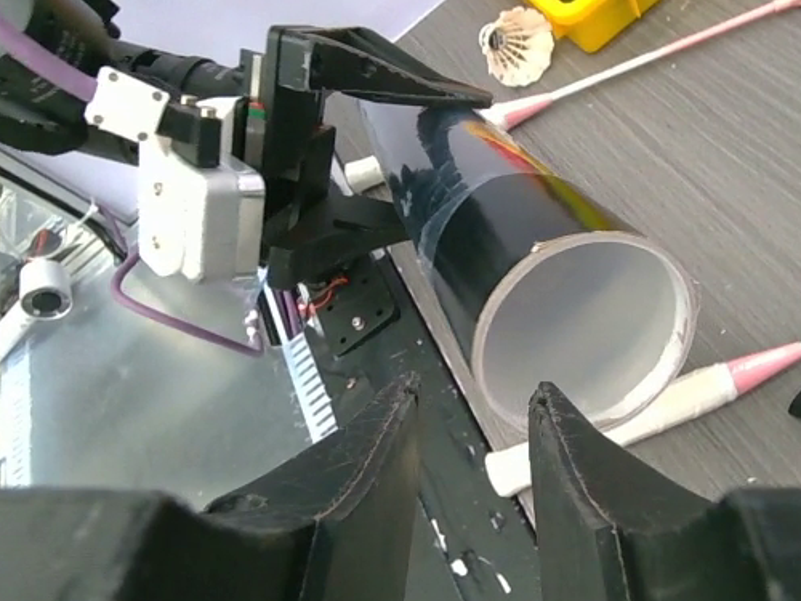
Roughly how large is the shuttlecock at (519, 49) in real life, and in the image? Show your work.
Real size ≈ 6.5 cm
Edges: (507, 11), (531, 84)
Size in the image = √((531 - 507)² + (84 - 11)²) = 77 px
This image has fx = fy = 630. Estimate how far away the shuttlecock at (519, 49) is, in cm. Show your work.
Depth = focal length × real size / size in the image = 630 × 6.5 / 77 = 53.2 cm
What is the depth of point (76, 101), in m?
0.248
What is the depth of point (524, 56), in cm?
57.3
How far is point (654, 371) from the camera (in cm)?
18.8
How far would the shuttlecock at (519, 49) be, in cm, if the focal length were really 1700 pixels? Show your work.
Depth = focal length × real size / size in the image = 1700 × 6.5 / 77 = 143.5 cm
